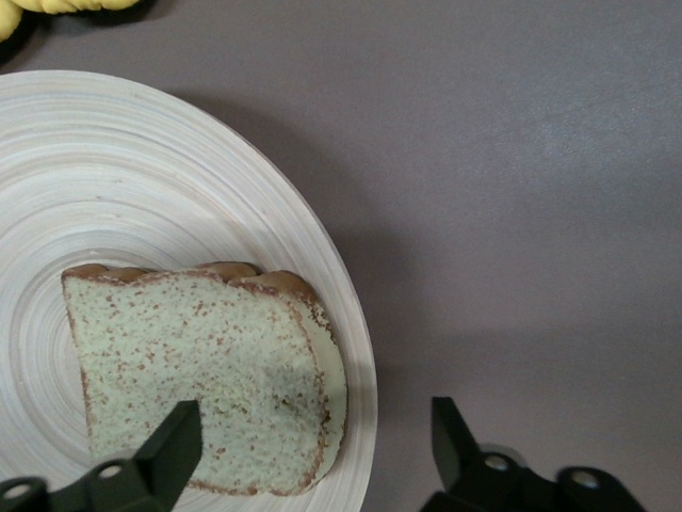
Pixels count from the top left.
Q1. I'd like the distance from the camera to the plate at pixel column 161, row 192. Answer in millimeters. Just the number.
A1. 198

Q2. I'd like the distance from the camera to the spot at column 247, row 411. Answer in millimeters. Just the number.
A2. 186

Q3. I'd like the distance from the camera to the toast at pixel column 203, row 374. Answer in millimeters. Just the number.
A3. 190

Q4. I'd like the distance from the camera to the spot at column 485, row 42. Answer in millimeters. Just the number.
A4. 193

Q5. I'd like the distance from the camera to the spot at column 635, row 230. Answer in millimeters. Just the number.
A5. 195

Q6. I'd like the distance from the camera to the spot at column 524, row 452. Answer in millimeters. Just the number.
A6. 217

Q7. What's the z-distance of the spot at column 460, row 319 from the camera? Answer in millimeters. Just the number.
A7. 213

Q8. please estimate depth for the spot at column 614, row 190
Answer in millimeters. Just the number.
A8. 194

